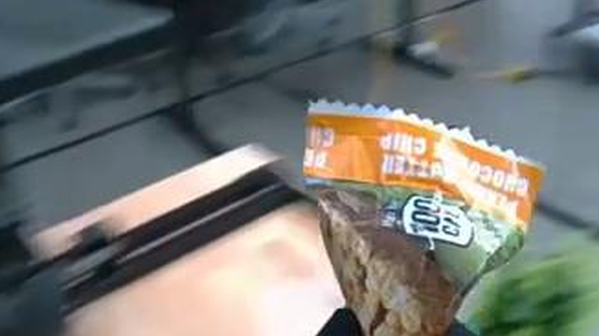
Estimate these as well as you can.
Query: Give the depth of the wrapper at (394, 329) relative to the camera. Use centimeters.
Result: It's roughly 8.6 cm from the lens.
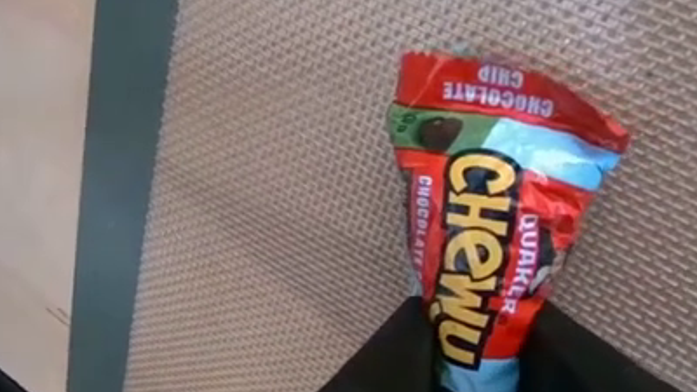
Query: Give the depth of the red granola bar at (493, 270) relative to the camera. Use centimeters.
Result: It's roughly 8.5 cm from the lens.
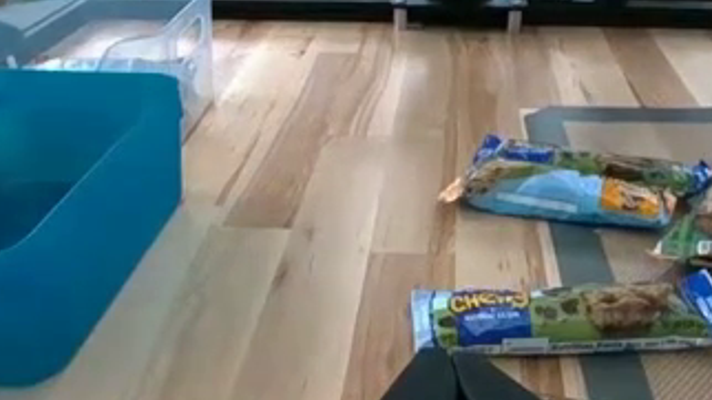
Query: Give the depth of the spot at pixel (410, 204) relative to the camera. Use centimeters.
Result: It's roughly 41.9 cm from the lens.
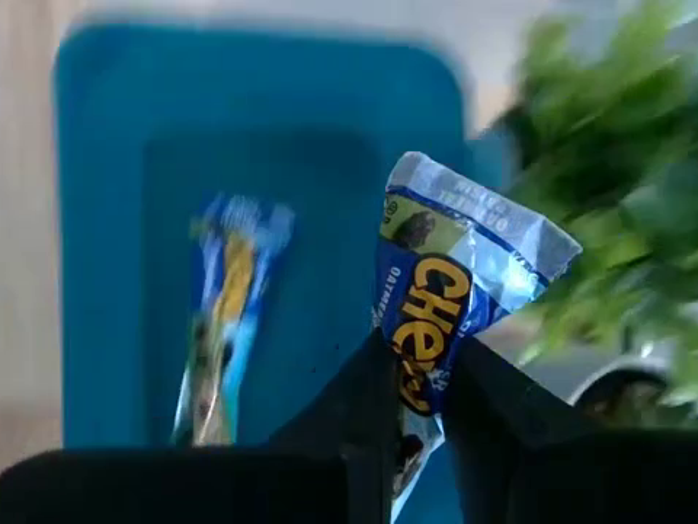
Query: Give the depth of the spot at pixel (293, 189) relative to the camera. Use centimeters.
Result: It's roughly 21.3 cm from the lens.
